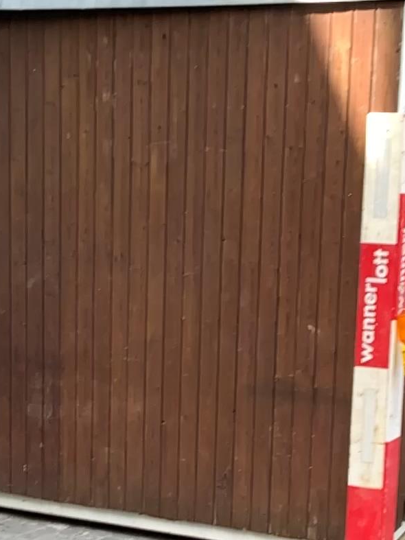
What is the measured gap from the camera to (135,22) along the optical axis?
15.8 ft

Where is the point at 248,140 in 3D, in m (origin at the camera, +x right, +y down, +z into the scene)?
(0.19, -0.53, 4.61)

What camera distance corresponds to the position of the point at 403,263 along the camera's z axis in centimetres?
456

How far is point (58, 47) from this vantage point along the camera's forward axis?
4992 millimetres

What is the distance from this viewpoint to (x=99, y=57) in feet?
16.1

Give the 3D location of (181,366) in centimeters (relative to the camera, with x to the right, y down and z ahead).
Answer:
(-9, 42, 478)

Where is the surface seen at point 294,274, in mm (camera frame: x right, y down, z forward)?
(381, 18, 4548)

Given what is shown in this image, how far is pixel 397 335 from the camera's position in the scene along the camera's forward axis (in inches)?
171

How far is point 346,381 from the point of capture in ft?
14.6

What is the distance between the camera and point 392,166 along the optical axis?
4551 mm

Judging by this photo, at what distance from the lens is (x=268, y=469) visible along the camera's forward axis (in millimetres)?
4649

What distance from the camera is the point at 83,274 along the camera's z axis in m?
4.96
